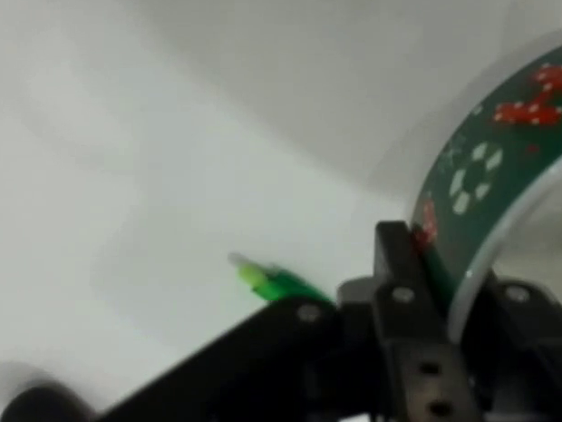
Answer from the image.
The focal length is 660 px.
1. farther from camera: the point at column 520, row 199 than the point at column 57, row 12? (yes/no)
No.
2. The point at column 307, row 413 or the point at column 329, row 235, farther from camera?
The point at column 329, row 235.
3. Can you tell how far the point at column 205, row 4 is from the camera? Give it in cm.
21.6 cm.
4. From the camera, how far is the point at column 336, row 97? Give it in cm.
22.8 cm.
